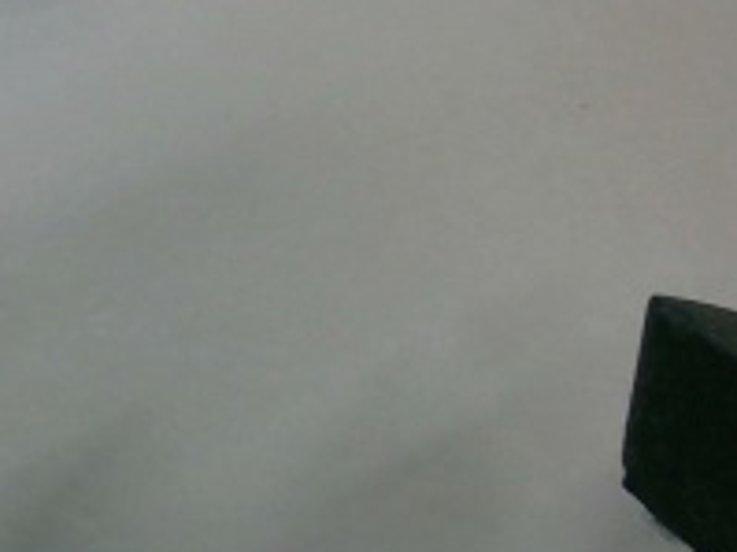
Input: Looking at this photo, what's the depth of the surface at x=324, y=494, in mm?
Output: 115 millimeters.
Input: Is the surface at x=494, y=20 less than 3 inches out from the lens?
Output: No.
